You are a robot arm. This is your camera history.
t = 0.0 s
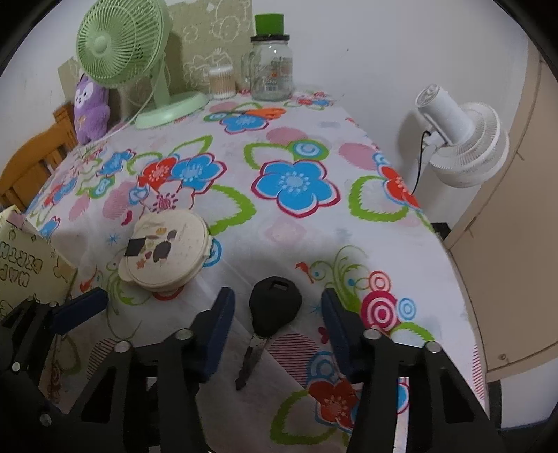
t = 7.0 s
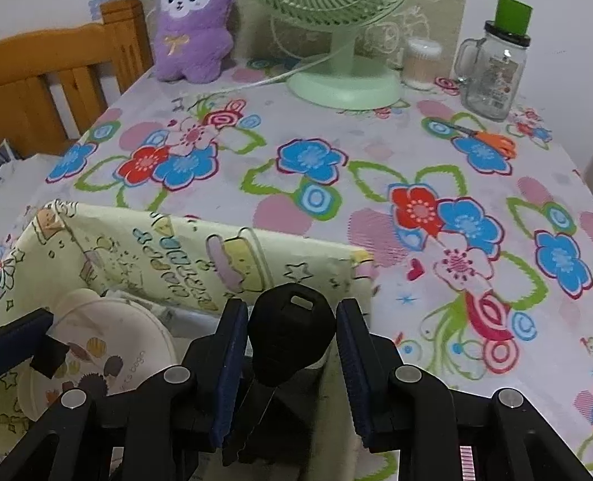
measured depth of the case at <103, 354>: 12 centimetres
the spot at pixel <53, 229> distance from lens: 17 centimetres
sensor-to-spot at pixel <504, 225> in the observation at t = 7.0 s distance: 30 centimetres
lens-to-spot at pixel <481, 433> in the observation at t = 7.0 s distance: 7 centimetres
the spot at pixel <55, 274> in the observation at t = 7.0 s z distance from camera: 18 centimetres
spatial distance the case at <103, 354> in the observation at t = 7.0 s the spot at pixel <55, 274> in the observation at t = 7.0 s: 10 centimetres
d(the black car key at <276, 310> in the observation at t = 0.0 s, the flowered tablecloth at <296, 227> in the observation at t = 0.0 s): 7 centimetres
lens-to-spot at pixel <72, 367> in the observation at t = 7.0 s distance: 11 centimetres
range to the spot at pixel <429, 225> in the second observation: 29 centimetres
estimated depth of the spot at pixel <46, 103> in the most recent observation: 60 centimetres
